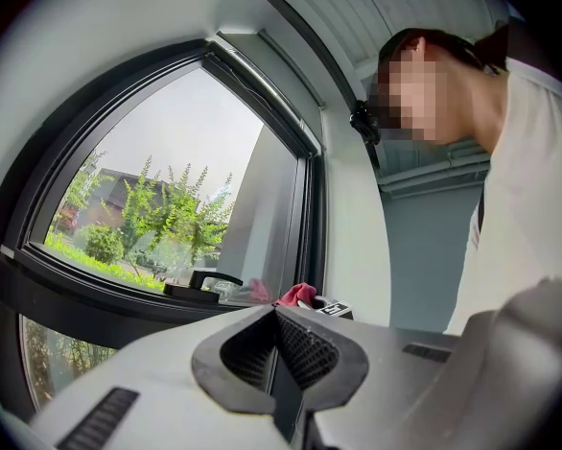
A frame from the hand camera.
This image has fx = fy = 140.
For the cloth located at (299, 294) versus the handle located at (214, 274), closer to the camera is the handle.
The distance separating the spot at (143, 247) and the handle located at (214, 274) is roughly 0.17 m.
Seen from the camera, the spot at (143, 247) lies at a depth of 0.23 m.
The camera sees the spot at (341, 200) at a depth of 0.59 m.
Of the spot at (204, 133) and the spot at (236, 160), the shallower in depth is the spot at (204, 133).
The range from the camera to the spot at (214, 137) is 0.40 m.
